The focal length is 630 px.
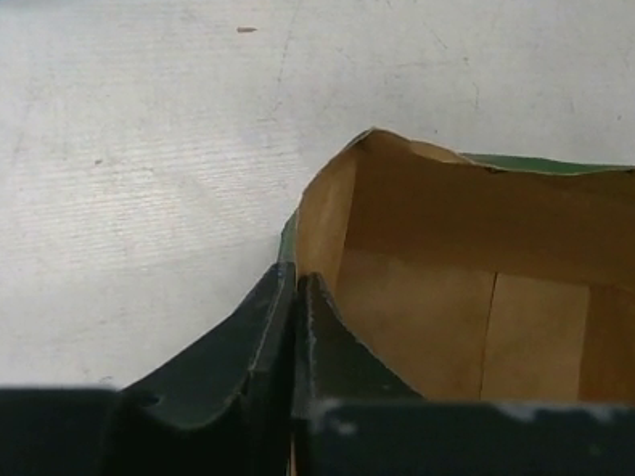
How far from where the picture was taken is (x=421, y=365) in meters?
0.382

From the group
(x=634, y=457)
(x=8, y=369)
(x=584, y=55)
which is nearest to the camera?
(x=634, y=457)

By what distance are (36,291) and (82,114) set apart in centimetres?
10.9

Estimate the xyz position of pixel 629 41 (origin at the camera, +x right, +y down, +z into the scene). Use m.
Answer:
(0.219, -0.138, 0.435)

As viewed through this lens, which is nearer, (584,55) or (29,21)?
(29,21)

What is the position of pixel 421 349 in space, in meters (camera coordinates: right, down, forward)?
(0.063, 0.067, 0.383)

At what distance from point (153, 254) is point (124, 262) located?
18mm

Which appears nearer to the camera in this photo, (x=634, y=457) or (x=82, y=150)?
(x=634, y=457)

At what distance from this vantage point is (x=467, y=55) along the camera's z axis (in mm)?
417

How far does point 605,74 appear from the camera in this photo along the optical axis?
0.431 meters

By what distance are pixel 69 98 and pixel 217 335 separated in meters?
0.326

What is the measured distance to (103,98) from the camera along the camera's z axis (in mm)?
383

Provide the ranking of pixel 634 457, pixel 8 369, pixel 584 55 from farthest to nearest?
pixel 584 55 > pixel 8 369 > pixel 634 457

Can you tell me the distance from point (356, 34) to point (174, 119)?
13.0 centimetres

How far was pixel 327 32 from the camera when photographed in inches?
15.92

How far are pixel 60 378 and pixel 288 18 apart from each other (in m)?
0.261

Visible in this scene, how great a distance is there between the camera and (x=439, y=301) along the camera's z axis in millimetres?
385

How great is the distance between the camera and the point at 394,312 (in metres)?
0.381

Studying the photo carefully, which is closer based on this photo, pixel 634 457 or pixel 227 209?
pixel 634 457

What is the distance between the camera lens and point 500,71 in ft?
1.379

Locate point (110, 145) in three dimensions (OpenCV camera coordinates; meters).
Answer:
(-0.126, -0.056, 0.382)

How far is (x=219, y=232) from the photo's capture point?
39.0cm

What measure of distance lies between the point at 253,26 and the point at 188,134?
0.081 m
